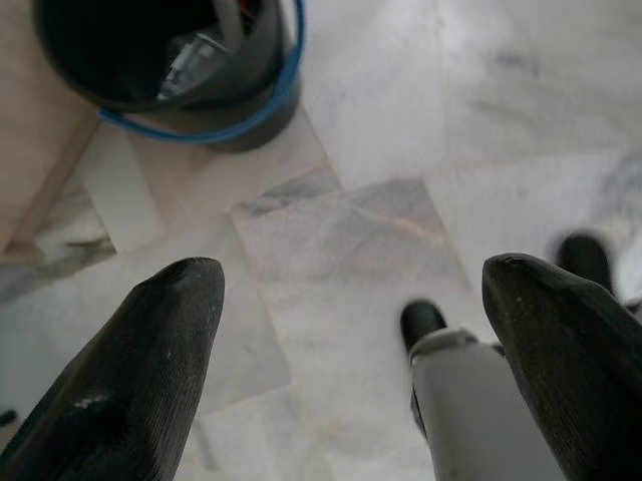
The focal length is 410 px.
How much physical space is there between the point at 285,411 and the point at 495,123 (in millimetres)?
578

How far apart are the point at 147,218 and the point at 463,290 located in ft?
1.842

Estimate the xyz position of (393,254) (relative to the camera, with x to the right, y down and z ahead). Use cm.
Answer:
(11.1, 2.5, 65.5)

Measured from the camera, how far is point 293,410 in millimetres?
665

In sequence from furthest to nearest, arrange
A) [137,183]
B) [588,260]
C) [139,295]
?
[137,183] > [588,260] > [139,295]

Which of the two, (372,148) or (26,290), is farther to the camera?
(26,290)

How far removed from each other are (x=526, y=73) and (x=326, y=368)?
1.880ft

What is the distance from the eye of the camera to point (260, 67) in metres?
0.485

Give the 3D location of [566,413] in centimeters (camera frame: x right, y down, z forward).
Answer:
(4.1, 3.0, 6.9)

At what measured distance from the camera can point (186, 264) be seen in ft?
0.293

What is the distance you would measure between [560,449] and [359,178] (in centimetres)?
61.7

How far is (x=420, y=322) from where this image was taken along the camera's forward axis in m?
0.612

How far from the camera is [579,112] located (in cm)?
63.1

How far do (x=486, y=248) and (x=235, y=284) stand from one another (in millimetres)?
415

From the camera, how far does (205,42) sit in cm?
67.8

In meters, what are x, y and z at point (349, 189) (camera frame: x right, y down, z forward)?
(0.041, -0.081, 0.675)

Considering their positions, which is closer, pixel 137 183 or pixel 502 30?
pixel 502 30

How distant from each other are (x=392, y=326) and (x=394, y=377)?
0.080 meters

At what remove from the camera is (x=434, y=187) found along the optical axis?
0.652 meters

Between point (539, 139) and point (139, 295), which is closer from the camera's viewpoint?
point (139, 295)

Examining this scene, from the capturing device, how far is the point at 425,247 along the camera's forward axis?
0.647m

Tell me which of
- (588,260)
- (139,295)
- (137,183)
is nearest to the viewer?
(139,295)

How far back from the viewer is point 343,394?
0.653 metres
